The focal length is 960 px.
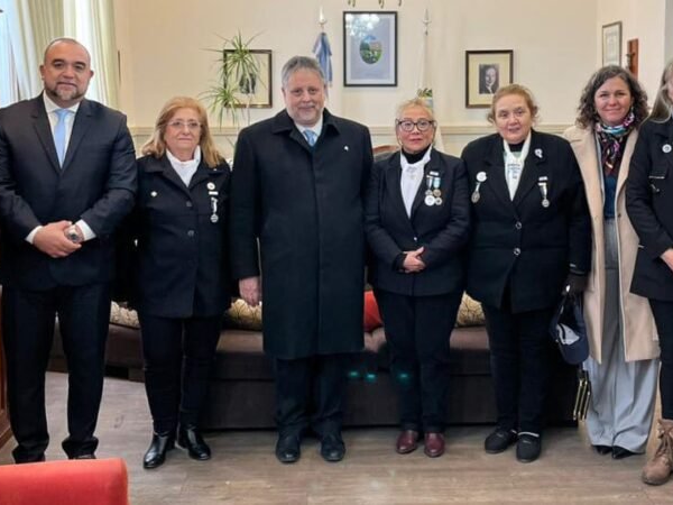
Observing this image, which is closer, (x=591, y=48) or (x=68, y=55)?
(x=68, y=55)

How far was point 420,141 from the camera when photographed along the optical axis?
3.54m

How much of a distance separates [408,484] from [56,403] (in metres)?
1.86

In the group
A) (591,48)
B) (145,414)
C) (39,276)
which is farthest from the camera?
(591,48)

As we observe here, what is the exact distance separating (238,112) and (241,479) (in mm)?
5952

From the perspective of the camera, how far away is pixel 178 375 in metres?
3.68

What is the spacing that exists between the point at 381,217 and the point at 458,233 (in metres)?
0.29

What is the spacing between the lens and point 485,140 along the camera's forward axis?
362 centimetres

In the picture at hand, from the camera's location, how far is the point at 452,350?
3957 mm

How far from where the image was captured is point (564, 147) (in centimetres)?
352

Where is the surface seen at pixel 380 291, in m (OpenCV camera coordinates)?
(0.17, 0.15, 3.64)

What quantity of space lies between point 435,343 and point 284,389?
61 cm

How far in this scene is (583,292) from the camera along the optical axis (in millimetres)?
3588

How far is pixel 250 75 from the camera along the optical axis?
9.02 meters

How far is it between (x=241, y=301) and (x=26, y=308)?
3.74 feet

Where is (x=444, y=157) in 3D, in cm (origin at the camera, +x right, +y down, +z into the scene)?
(41, -36, 359)

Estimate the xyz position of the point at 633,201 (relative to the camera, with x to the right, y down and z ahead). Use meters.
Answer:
(1.03, -0.18, 3.30)

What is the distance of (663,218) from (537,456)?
1066mm

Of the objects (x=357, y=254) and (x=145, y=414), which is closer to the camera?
(x=357, y=254)

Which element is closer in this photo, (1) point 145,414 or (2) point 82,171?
(2) point 82,171

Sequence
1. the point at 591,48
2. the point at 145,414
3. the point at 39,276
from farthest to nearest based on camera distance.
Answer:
1. the point at 591,48
2. the point at 145,414
3. the point at 39,276

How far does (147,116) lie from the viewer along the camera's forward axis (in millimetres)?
9172

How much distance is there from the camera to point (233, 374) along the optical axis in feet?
13.0
